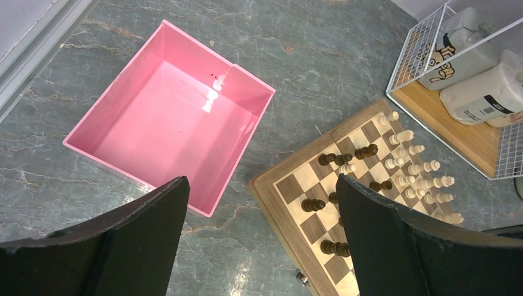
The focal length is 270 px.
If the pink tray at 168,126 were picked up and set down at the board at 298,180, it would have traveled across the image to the right.
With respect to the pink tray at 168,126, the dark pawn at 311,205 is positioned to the right in the frame.
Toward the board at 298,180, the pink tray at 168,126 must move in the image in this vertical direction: down.
